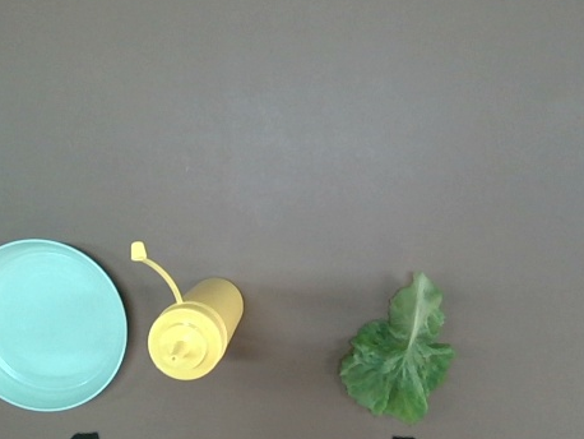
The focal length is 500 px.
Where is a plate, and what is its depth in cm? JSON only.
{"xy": [41, 323], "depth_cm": 56.9}
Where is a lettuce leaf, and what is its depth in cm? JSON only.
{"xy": [395, 363], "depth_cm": 55.0}
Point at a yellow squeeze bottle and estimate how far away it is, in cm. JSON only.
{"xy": [188, 340], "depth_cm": 39.4}
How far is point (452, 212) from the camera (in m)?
0.543
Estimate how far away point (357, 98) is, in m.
0.532
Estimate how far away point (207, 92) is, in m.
0.537
